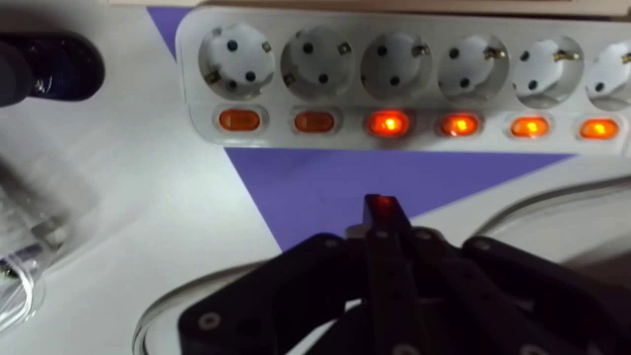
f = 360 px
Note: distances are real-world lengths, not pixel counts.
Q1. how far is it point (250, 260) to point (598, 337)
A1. 23.0 cm

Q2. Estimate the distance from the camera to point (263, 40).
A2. 19.5 cm

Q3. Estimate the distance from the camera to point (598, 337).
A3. 9.2 cm

